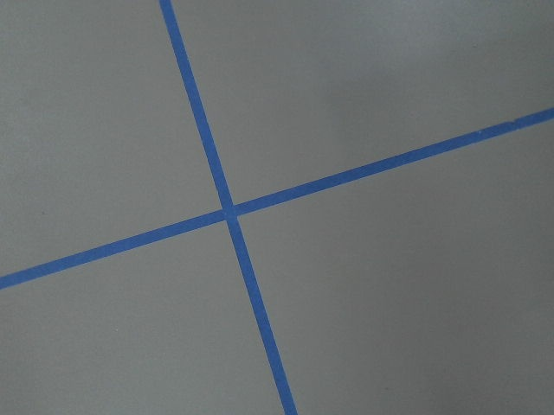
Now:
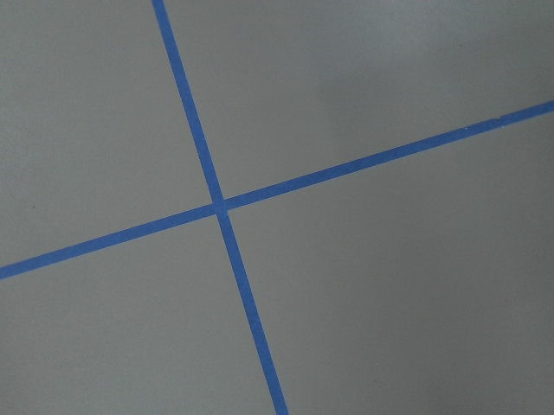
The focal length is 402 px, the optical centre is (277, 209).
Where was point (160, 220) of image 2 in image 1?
[172, 222]
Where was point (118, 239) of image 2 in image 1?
[129, 249]
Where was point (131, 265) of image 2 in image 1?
[146, 275]
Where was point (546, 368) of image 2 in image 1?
out of view
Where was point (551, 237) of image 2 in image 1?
out of view
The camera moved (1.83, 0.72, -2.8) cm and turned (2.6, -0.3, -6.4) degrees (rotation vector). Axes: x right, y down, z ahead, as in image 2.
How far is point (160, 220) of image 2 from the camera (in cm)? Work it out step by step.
Match in image 1: (172, 222)
Lens distortion: small
With the camera's turn undone = (172, 222) rotated by (-2.6, 0.3, 6.4) degrees = (172, 229)
Parallax in x = 172 - 160 = 12 px
Pixels from centre = 172 - 277 = -105 px
Depth = (focal length * move right - pixels from centre * move ahead) / parallax = (402 * 1.83 - (-105) * (-2.8)) / 12 = (735.66 - 294) / 12 = 441.66 / 12 = 36.8 cm
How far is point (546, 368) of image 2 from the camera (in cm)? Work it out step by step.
Match in image 1: out of view, so can't triangulate
Depth by eye ≈ 37.4 cm
